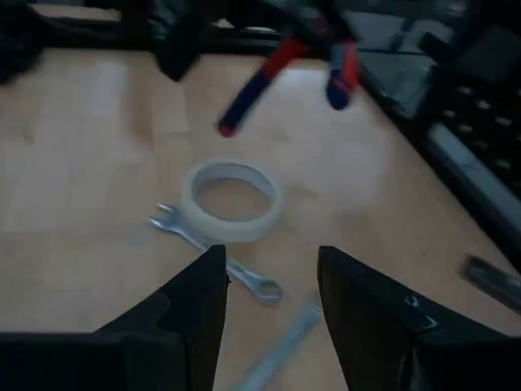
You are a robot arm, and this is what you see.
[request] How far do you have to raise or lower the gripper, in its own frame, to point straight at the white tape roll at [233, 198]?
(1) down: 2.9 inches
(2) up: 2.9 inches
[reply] 1
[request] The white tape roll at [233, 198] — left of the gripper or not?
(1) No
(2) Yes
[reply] 2
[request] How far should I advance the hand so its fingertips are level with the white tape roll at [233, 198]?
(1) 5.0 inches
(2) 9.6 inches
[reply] 2
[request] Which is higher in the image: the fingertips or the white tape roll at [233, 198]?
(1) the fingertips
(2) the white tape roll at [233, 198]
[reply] 2
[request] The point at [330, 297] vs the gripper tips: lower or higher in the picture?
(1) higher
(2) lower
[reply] 2
